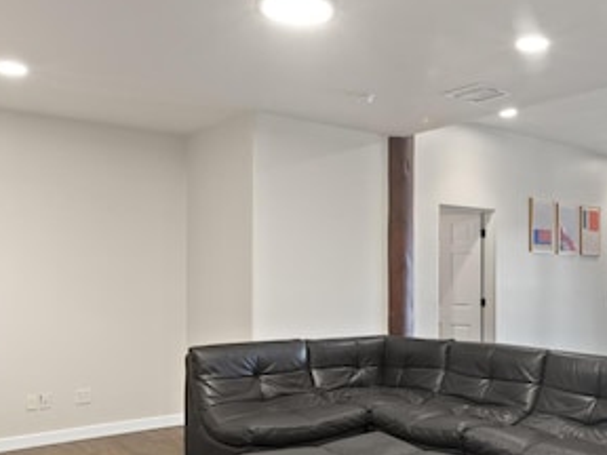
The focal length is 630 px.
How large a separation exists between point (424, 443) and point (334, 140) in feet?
9.25

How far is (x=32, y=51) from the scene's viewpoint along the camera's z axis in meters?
3.93

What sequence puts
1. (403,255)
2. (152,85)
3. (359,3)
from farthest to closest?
(403,255), (152,85), (359,3)

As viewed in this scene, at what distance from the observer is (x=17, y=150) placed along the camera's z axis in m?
5.47

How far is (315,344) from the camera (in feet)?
16.0

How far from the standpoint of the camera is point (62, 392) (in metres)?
5.45

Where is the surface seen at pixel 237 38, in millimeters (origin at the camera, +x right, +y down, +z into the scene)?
(-317, -982, 3540)

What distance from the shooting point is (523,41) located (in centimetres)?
331

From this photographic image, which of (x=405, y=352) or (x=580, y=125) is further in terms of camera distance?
(x=580, y=125)

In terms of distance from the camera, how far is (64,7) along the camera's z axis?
326cm

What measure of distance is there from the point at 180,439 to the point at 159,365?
798 mm

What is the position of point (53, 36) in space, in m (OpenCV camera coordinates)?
(-1.26, -0.97, 3.67)

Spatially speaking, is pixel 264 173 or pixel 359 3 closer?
pixel 359 3

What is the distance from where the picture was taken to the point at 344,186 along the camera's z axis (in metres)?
5.56

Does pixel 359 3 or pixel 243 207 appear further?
pixel 243 207

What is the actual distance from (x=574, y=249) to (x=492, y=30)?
452 centimetres

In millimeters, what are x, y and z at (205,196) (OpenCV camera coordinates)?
(-816, -247, 5830)

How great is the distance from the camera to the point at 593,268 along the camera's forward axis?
713cm

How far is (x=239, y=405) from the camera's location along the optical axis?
14.0 ft

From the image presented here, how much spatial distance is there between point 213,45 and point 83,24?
63 centimetres

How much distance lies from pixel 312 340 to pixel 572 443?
244 centimetres

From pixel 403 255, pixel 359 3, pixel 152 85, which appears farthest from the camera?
pixel 403 255

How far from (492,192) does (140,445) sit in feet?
13.3
